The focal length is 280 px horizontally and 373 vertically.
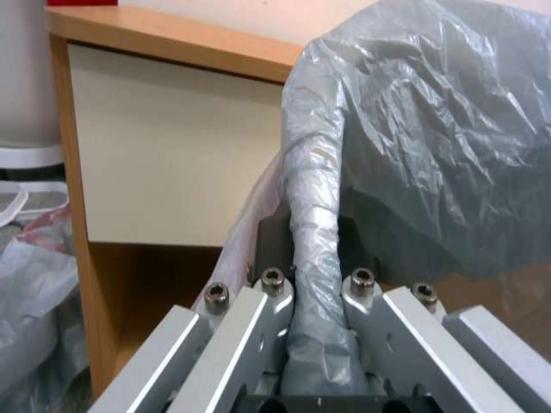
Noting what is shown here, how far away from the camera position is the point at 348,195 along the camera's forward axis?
156 mm

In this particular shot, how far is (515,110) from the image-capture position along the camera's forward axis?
134mm

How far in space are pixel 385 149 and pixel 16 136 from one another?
3.176ft

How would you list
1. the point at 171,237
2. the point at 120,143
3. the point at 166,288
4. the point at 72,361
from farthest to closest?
1. the point at 166,288
2. the point at 72,361
3. the point at 171,237
4. the point at 120,143

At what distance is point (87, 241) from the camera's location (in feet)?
0.938

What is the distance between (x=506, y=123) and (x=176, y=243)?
0.944 ft

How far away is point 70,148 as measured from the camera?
250mm

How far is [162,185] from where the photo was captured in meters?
0.281

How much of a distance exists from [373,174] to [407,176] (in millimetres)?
16

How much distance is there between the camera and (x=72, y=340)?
16.93 inches

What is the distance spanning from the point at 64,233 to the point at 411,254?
0.580 m

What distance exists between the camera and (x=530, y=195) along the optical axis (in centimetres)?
13.8

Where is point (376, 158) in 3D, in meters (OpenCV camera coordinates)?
(0.051, -0.018, 0.141)

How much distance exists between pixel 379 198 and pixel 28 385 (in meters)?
0.503

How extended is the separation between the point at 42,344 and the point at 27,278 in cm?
12.4

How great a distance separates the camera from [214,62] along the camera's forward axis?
243 mm

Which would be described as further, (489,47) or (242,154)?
(242,154)

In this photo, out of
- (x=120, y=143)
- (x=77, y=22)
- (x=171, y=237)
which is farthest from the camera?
(x=171, y=237)

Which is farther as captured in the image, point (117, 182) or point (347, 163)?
point (117, 182)

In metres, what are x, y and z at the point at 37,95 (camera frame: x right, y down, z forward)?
(-0.632, -0.218, 0.734)

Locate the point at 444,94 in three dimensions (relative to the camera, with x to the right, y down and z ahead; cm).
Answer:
(8.4, -4.1, 13.7)

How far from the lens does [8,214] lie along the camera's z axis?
687 mm

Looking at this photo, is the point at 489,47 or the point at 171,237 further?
the point at 171,237
